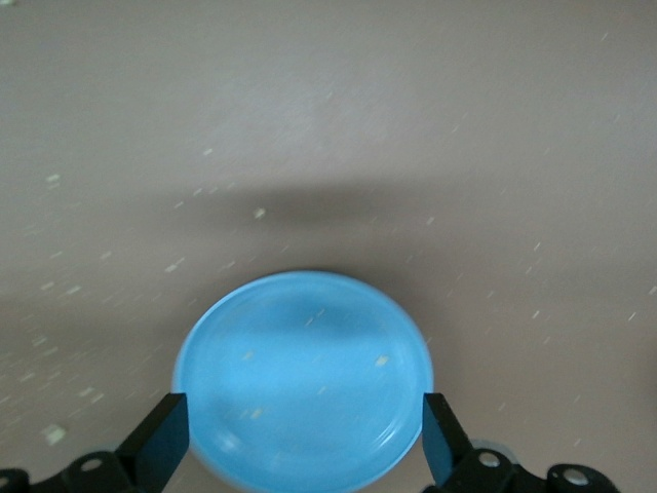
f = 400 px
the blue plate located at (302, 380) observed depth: 32.8 centimeters.
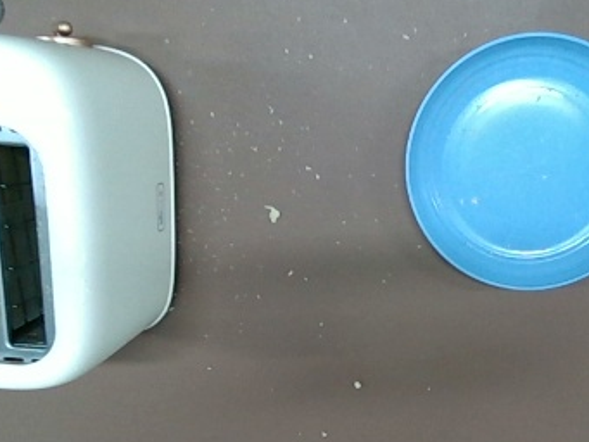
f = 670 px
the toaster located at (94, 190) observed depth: 44.2 centimeters.
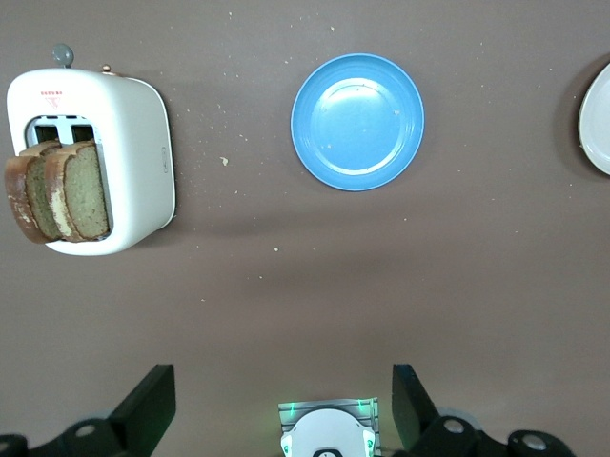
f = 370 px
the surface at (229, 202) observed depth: 60.7 centimeters.
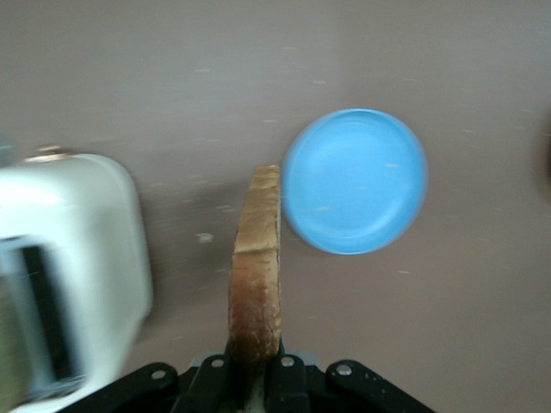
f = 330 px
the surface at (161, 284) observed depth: 45.2 centimeters.
